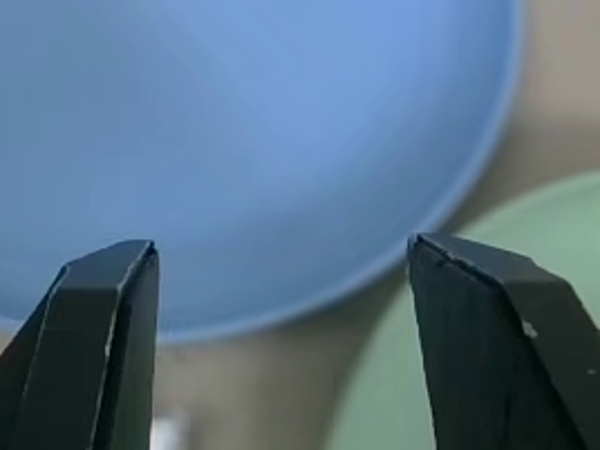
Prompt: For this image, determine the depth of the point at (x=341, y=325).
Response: ~0.201m

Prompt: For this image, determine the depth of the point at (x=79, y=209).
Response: ~0.185m

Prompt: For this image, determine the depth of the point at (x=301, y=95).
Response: ~0.217m

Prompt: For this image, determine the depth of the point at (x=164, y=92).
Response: ~0.205m

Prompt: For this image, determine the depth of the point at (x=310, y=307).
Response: ~0.184m

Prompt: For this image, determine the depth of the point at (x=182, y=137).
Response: ~0.202m

